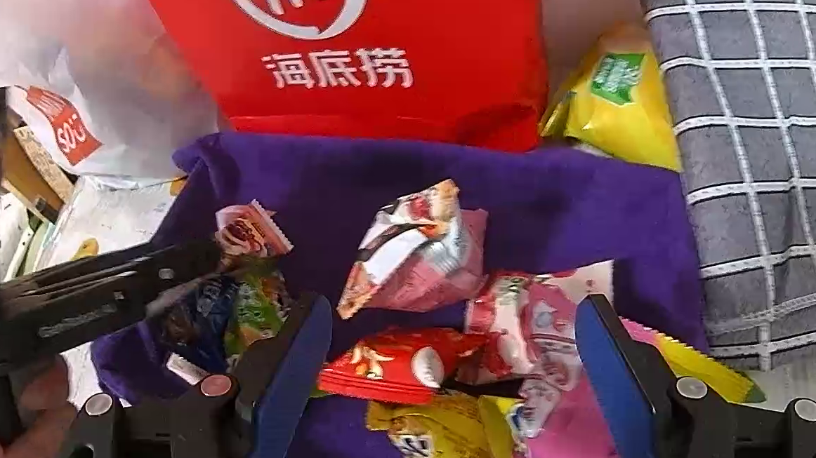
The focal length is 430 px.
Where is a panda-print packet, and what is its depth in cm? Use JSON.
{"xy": [418, 252], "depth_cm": 18.6}
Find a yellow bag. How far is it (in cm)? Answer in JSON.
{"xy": [621, 104], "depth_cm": 23.6}
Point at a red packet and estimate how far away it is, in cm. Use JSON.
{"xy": [390, 364], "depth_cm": 16.3}
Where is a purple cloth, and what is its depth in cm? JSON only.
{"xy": [586, 217], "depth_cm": 23.2}
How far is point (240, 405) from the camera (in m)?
0.066
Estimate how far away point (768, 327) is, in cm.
16.1
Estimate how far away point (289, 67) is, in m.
0.234
